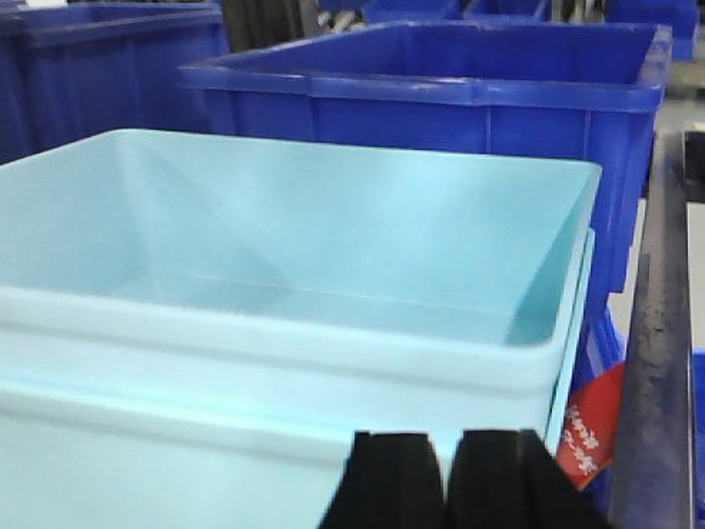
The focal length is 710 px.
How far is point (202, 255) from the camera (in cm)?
48.3
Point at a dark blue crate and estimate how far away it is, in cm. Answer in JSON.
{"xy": [305, 96], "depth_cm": 49.4}
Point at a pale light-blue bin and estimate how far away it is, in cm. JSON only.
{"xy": [250, 265], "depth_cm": 47.9}
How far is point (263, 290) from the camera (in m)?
0.48
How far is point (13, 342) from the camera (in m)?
0.25
